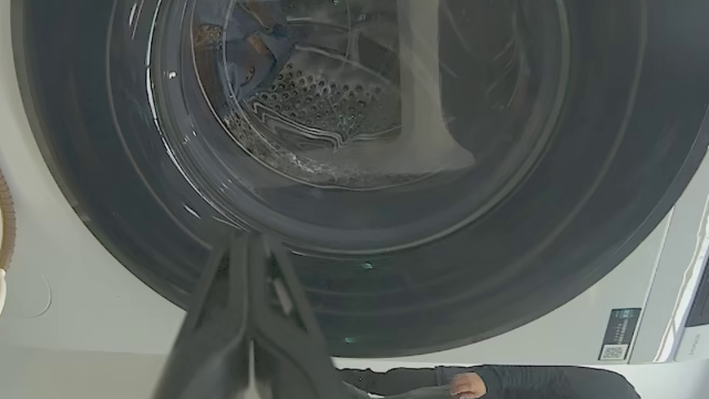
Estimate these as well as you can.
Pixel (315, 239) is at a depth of 18.2 in.
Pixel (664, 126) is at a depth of 15.3 in.
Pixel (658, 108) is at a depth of 15.0 in.
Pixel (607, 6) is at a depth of 14.3 in.
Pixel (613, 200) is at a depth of 16.1 in.
